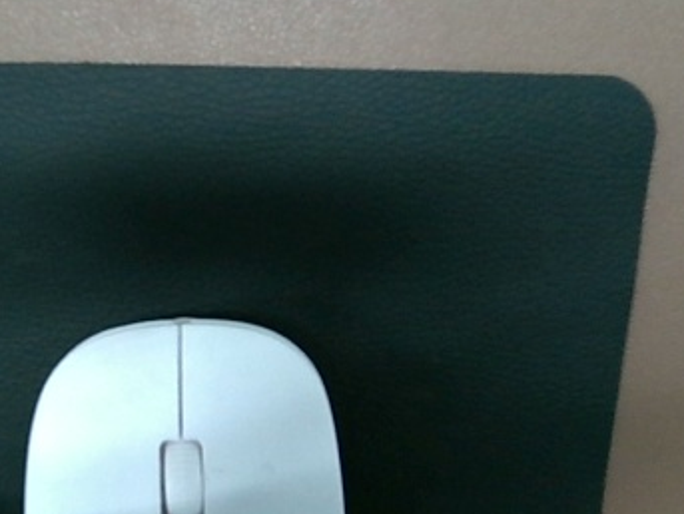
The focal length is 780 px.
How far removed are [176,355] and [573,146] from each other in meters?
0.085

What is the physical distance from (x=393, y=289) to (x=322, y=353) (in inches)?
0.76

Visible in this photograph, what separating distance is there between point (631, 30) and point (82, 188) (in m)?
0.107

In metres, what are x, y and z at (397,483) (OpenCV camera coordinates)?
(0.011, 0.048, 0.164)

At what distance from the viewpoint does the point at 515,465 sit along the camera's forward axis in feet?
0.548

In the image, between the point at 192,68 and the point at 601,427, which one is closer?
the point at 192,68

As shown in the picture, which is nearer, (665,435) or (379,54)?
(379,54)

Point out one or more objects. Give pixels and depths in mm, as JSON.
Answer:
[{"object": "mouse", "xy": [182, 493], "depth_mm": 133}]

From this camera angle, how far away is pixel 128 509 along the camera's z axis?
0.131 metres

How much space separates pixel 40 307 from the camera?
0.147 m

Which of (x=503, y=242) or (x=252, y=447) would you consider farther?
(x=503, y=242)

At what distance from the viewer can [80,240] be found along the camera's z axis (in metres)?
0.146

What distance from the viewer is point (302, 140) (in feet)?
0.485

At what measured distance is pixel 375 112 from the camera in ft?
0.488

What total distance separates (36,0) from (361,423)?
0.104 metres

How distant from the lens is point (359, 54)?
14.7 cm

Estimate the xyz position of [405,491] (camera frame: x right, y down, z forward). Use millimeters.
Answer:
(13, 50, 165)

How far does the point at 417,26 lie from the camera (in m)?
0.147
